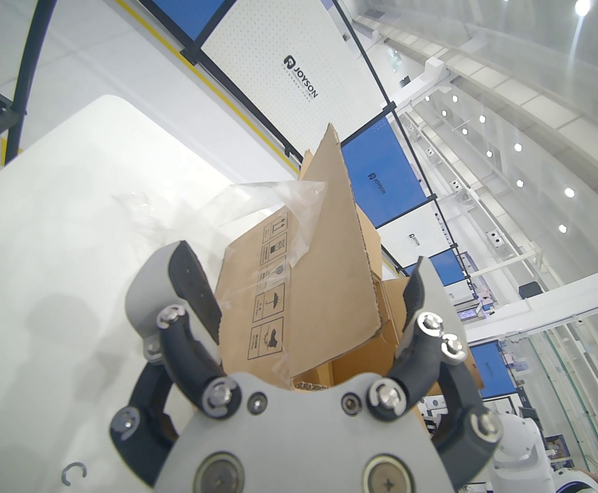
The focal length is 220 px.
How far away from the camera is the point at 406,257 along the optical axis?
3926mm

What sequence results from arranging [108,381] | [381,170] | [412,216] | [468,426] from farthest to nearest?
[412,216] → [381,170] → [108,381] → [468,426]

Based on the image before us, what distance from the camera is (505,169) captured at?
201.12 inches

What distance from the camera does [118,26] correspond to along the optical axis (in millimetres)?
1260

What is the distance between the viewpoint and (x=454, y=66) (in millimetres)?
4718

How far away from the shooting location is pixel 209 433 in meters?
0.053

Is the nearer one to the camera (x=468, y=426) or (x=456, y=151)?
(x=468, y=426)

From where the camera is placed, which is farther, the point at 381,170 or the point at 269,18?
the point at 381,170

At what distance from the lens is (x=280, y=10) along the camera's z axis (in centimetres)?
155.8

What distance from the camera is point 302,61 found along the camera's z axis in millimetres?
1815

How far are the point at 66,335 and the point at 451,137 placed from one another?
303.03 inches

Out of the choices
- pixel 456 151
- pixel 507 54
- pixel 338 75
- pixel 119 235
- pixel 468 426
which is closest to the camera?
pixel 468 426

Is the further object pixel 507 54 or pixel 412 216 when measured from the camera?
pixel 507 54

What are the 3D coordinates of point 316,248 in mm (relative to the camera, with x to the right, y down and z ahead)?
(11, 2, 194)

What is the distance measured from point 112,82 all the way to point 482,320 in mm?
6605

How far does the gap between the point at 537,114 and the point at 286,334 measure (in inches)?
233.63

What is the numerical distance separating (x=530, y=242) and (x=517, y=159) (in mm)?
1941

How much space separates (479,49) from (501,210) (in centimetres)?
372.0

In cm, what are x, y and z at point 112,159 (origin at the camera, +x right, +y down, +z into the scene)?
(-27.2, -12.4, 30.1)

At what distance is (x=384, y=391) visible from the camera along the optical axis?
5.8cm

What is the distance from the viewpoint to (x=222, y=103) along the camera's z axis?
186.3 centimetres

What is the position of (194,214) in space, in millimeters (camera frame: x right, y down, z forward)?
(-187, -54, 376)

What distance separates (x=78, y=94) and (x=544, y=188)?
274.21 inches
